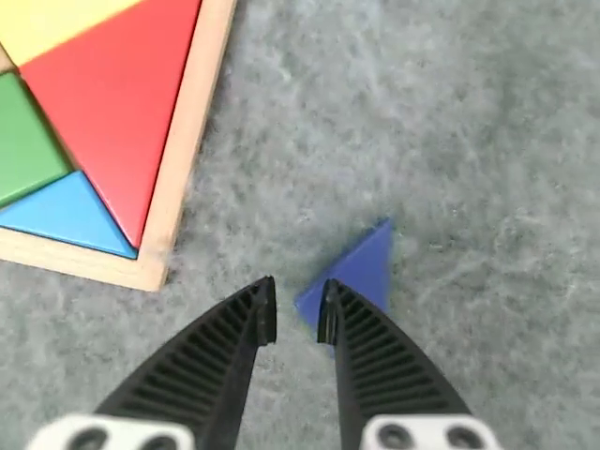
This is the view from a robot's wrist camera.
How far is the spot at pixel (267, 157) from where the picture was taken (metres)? 0.158 m from the camera.
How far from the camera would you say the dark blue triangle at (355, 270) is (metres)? Roughly 0.161 m from the viewpoint.
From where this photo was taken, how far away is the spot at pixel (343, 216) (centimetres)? Around 16.3 cm.
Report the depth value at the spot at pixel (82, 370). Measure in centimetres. 15.6 cm from the camera.
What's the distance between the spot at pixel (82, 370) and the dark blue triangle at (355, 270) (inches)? Straight line: 4.2 in.
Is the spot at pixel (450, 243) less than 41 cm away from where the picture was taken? yes
